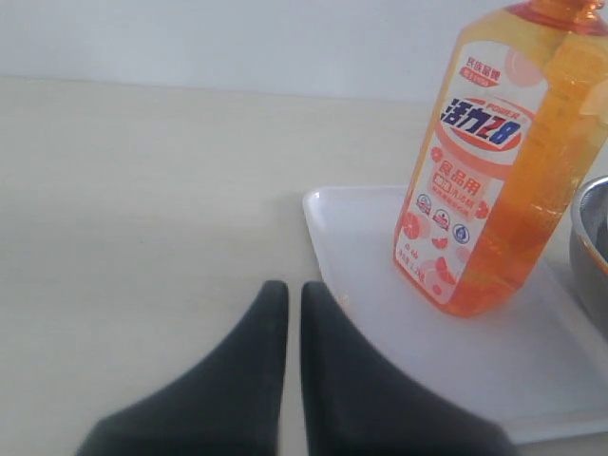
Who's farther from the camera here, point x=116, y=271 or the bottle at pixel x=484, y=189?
Point x=116, y=271
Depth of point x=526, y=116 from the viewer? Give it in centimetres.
24.1 cm
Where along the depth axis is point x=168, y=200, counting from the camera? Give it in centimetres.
42.4 cm
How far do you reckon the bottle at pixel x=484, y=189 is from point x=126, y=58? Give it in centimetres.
50.0 cm
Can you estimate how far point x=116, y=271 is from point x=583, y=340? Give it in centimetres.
33.5 cm
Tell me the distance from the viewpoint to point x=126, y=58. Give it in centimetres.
60.2 cm
